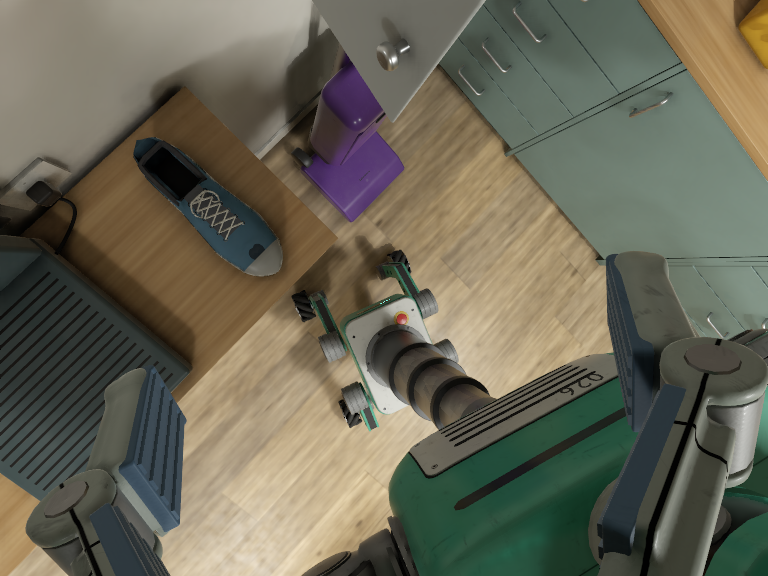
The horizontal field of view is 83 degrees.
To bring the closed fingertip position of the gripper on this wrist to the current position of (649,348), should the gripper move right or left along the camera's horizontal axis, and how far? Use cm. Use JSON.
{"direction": "right", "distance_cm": 5.1}

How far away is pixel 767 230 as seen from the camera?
45.81 inches

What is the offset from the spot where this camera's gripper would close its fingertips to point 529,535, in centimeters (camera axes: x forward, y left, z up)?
(25.3, -12.7, -19.9)

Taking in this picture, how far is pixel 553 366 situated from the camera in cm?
189.9

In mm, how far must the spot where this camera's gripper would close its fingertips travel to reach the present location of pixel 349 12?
307

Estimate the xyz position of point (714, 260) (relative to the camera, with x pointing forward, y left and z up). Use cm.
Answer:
(139.1, -105.2, 8.8)

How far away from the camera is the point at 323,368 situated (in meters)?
1.68

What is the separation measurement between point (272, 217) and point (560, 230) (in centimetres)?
145.5

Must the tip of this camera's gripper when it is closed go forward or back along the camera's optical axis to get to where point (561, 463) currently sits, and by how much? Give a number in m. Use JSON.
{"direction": "forward", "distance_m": 0.292}

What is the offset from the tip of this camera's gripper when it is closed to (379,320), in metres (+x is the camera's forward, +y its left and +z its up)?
(1.183, 0.012, -0.081)

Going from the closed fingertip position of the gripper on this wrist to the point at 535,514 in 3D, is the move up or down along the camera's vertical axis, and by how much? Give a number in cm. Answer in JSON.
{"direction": "down", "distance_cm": 18.2}

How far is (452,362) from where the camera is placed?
96.8 cm

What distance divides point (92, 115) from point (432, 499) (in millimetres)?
684

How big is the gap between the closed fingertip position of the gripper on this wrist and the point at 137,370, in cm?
6.8

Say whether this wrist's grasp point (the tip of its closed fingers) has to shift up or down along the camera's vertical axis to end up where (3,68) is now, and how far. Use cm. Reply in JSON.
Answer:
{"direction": "up", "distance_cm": 24.2}

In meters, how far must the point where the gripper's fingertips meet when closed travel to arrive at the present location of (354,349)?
1.19

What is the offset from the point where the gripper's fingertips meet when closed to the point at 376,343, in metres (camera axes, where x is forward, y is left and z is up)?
(1.165, 0.021, -0.148)

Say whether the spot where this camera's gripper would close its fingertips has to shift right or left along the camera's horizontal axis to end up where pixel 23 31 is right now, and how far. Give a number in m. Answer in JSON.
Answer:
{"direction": "left", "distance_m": 0.357}

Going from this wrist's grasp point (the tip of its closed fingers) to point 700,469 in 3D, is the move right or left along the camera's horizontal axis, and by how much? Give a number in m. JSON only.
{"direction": "right", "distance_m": 0.048}

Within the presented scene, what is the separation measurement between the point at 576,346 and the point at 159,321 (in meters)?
1.71
